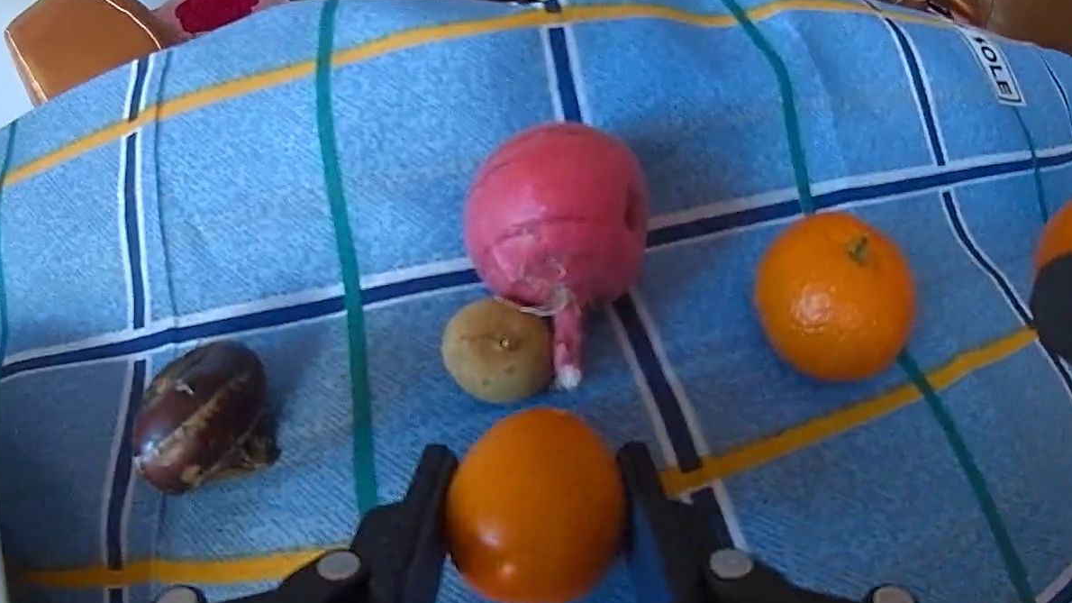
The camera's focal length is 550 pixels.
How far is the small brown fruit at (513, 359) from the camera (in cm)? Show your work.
True size ≈ 2.7 cm
Opposite edges: (445, 330), (550, 376)
Size in pixels = sqrt((550 - 445)^2 + (376 - 330)^2) = 115 px
Distance from the camera = focal length * true size / size in pixels = 550 * 2.7 / 115 = 12.9 cm
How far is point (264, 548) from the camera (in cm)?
11.5
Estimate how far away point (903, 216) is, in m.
0.18
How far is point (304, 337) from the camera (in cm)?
15.5
